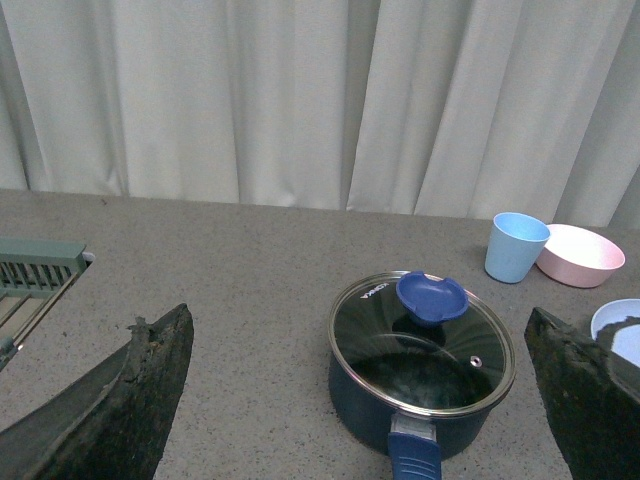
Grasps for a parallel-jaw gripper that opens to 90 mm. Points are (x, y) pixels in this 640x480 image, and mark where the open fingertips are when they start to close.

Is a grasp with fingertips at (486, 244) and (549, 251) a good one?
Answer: Yes

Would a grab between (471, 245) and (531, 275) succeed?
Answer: No

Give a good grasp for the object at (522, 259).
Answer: [[484, 233], [549, 254]]

